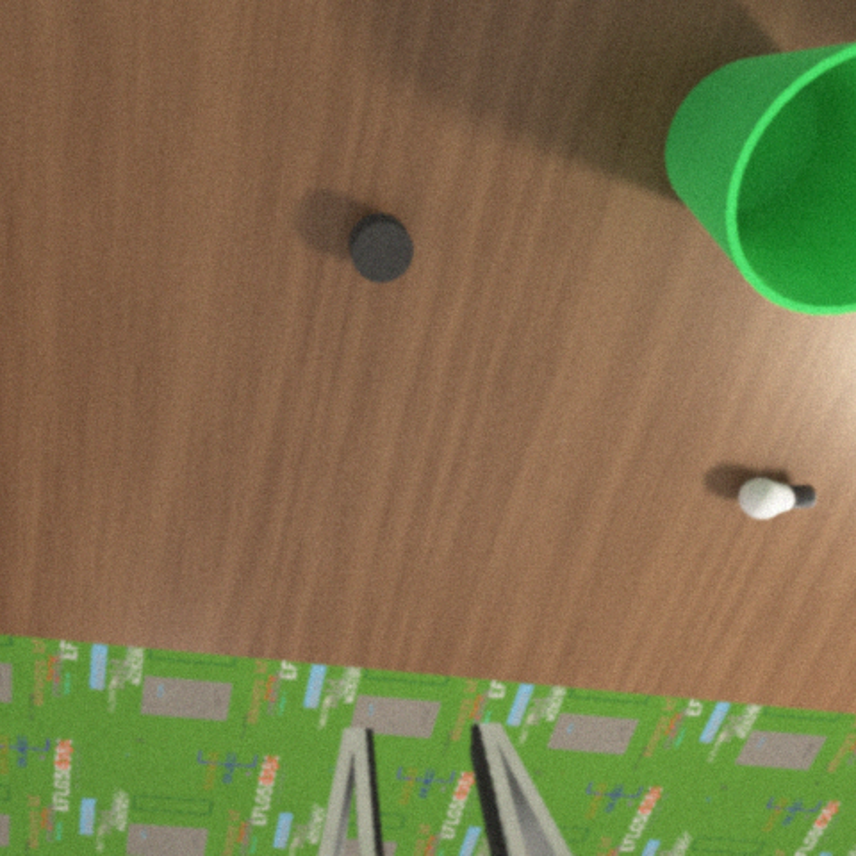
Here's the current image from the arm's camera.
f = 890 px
Give the two-axis move, ignoring depth, that centers the gripper on the cup. Answer in centimetres.
Roughly 18.9 cm right and 0.5 cm up.
How far must I push the gripper forward so the fingertips line up with the bulb in centimetres?
Roughly 28.7 cm ahead of the tips.
To get my fingers lined up with the bulb, which way and how far do I move sideways in centimetres?
21.5 cm right.
